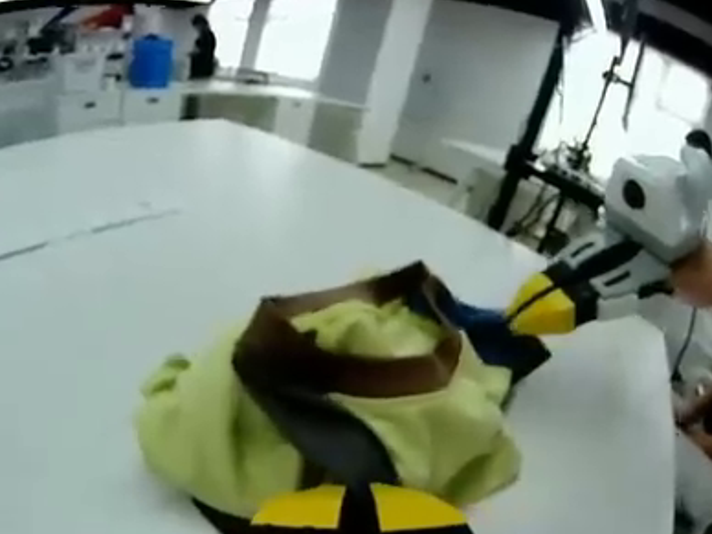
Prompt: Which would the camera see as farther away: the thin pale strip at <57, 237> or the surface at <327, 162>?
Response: surface at <327, 162>

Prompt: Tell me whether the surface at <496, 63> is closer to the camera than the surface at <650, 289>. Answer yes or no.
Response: No

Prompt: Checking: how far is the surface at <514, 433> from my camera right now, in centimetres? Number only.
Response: 23

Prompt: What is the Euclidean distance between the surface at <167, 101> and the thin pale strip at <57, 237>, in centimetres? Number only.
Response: 218

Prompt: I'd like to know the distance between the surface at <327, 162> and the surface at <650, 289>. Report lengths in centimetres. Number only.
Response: 65

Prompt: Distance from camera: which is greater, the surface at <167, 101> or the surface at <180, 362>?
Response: surface at <167, 101>

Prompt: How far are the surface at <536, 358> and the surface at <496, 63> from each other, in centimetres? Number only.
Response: 473

